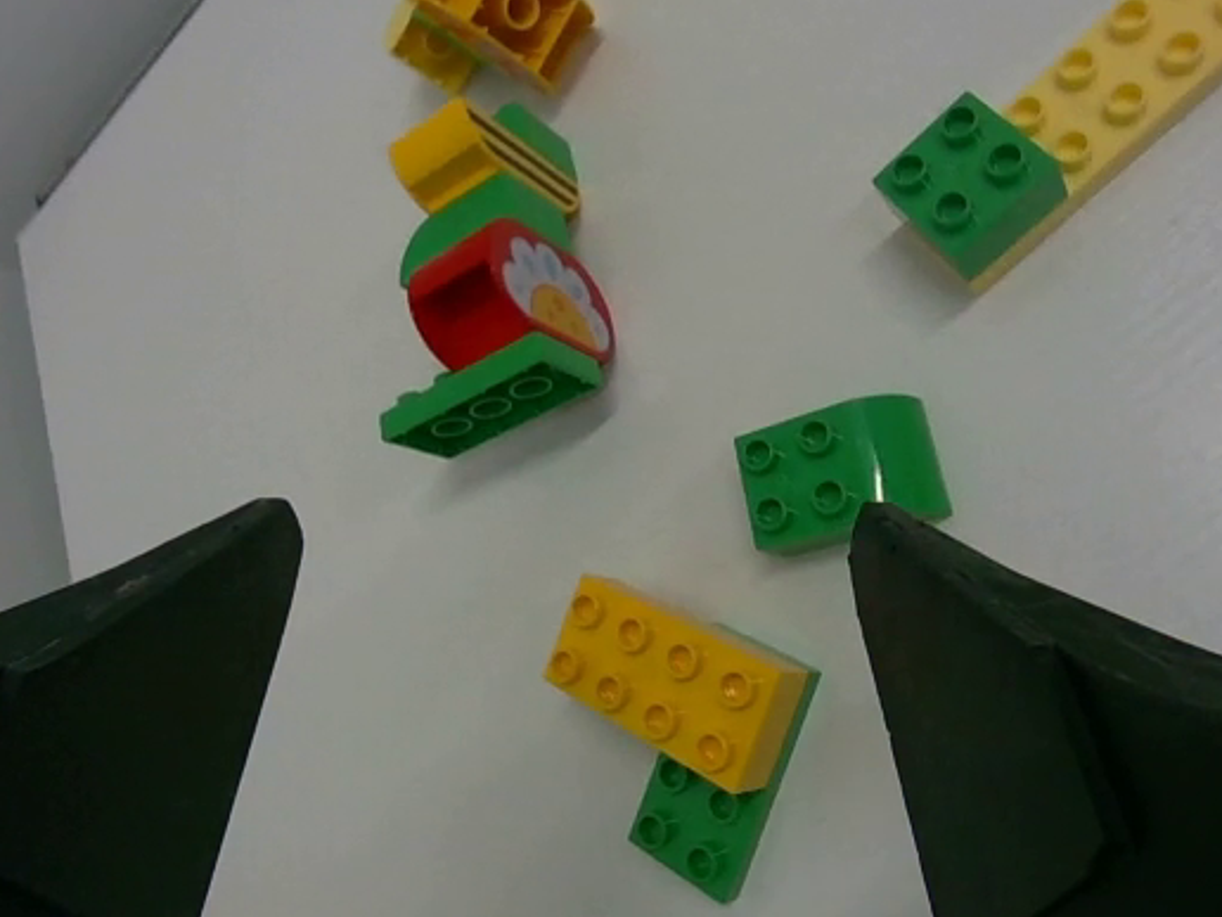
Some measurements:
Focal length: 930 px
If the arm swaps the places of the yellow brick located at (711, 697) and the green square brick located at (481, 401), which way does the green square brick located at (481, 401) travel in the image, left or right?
Right.
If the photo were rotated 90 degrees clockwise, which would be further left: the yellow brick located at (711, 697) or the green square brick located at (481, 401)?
The yellow brick.
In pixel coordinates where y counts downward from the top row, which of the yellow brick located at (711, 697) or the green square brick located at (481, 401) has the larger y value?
The yellow brick.
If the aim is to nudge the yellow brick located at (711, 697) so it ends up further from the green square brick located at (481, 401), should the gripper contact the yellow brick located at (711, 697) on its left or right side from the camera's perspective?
Left.
